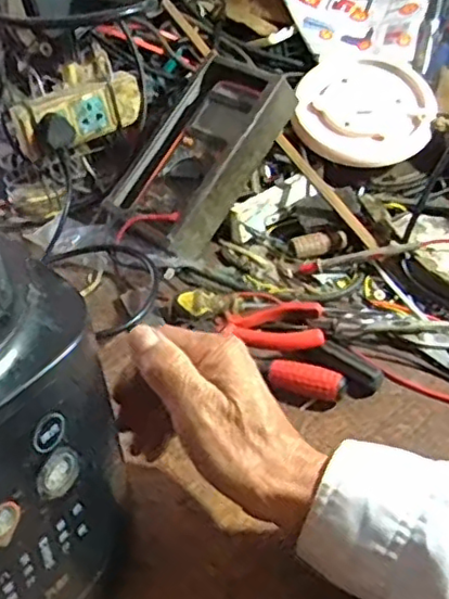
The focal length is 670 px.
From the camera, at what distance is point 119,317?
2.006 feet

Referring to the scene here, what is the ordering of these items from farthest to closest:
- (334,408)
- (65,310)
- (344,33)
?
(344,33) → (334,408) → (65,310)

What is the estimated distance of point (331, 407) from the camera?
1.697 ft

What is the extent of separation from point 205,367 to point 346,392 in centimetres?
17.7

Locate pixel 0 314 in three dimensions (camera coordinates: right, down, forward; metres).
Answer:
(-0.099, 0.006, 0.299)

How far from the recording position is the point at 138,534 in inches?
17.36

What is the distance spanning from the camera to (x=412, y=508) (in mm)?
357

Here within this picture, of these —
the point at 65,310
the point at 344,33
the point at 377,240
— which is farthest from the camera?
the point at 344,33

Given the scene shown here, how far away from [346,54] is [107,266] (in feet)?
1.313

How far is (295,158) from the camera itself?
687 millimetres

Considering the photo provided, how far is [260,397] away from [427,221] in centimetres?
36.8

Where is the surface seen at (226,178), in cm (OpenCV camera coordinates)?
(0.1, -11.9, 64.8)

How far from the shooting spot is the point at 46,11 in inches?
24.33

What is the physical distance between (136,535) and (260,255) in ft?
1.019

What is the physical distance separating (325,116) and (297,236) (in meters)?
0.153

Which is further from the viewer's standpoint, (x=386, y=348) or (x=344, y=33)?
(x=344, y=33)

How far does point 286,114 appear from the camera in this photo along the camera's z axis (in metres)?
0.668

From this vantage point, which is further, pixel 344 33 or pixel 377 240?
pixel 344 33

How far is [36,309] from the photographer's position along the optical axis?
0.312 m

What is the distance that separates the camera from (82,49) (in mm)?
737

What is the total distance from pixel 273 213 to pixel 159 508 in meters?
0.346

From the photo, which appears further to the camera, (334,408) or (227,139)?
(227,139)

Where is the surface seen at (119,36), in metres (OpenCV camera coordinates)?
(-0.119, -0.298, 0.730)
